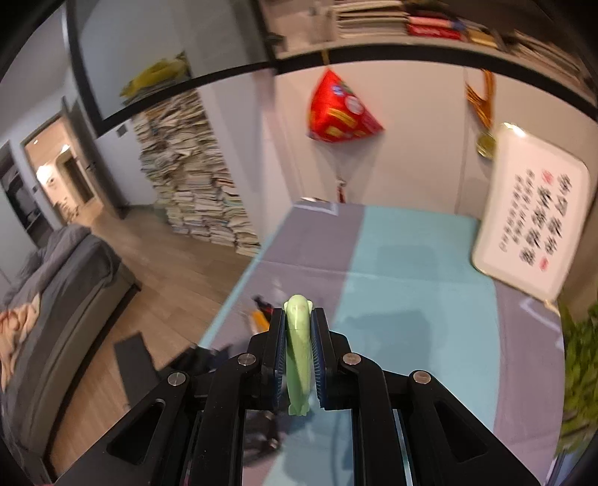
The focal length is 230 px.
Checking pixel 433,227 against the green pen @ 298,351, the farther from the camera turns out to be pixel 433,227.
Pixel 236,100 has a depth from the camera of 0.548 meters.
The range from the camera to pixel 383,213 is 0.446 meters.
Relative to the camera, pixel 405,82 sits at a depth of 0.388 meters.
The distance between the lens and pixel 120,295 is 1.091 meters.
